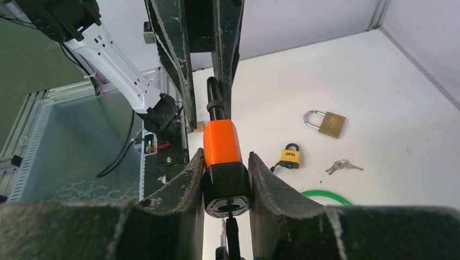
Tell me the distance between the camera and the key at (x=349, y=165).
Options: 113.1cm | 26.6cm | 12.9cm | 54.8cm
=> 54.8cm
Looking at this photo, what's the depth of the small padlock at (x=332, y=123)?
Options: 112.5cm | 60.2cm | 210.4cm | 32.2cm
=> 60.2cm
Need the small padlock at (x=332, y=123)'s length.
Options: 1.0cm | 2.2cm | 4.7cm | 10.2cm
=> 10.2cm
